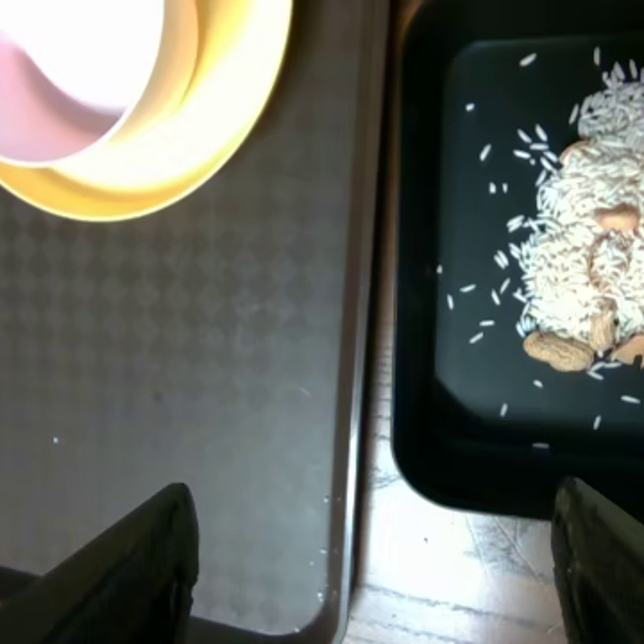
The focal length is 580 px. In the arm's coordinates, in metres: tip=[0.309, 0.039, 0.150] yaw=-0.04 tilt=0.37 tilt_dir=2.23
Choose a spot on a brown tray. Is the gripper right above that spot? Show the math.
Brown tray: pixel (154, 358)
Where the gripper would land: (454, 347)
Error right in the picture ≈ -0.147 m
Error up in the picture ≈ -0.013 m
Picture right, in the arm's axes = (cos(yaw), sin(yaw)) = (cos(-0.04), sin(-0.04)) = (0.999, -0.040)
Picture up, in the arm's axes = (-sin(yaw), cos(yaw)) = (0.040, 0.999)
Move = error right × picture right + error up × picture up = -0.147 × (0.999, -0.040) + (-0.013) × (0.040, 0.999) = (-0.147, -0.007) m
Goal = tip + move = (0.309, 0.039) + (-0.147, -0.007) = (0.162, 0.032) m
Length of the move = √((-0.147)² + (-0.007)²) = 0.147 m
Lined up (within 0.02 m)? 0.147 ≥ 0.02, so no
